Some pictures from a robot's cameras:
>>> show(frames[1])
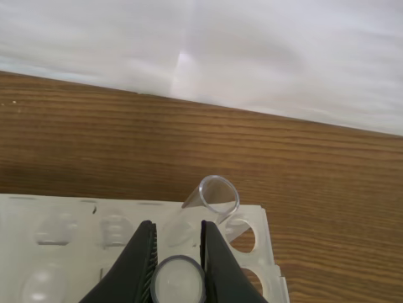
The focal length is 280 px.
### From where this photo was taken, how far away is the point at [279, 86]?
about 11.3 inches

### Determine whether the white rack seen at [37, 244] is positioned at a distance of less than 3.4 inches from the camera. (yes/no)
no

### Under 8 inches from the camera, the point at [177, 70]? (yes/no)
no

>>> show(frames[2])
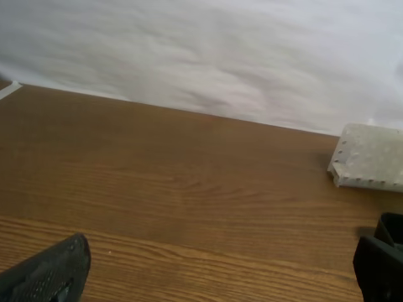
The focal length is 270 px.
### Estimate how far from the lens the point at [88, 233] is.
about 12.5 inches

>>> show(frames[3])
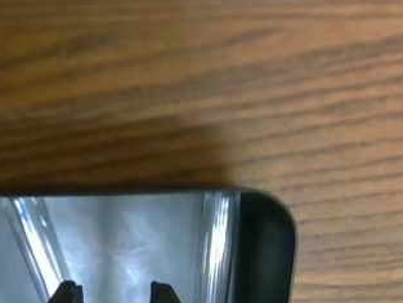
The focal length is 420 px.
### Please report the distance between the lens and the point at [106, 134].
about 7.6 inches

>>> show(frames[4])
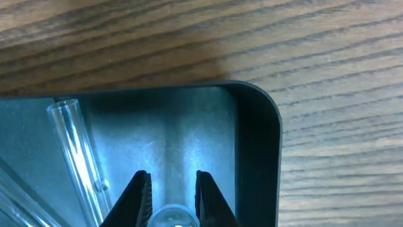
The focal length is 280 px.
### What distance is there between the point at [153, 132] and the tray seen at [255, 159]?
about 2.3 inches

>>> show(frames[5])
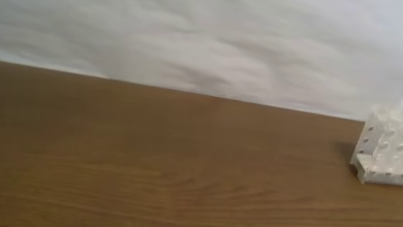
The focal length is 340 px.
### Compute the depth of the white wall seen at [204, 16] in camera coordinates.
about 22.9 inches

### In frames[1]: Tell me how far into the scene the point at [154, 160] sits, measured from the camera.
about 9.9 inches

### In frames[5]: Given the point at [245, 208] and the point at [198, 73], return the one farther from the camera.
the point at [198, 73]

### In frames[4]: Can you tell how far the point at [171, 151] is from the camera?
about 6.4 inches

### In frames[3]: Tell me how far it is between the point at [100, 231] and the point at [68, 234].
about 0.6 inches

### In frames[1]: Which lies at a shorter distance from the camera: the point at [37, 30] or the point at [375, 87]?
the point at [37, 30]

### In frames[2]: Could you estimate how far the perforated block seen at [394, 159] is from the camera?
about 16.6 inches

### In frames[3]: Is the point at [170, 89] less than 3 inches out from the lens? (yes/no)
no

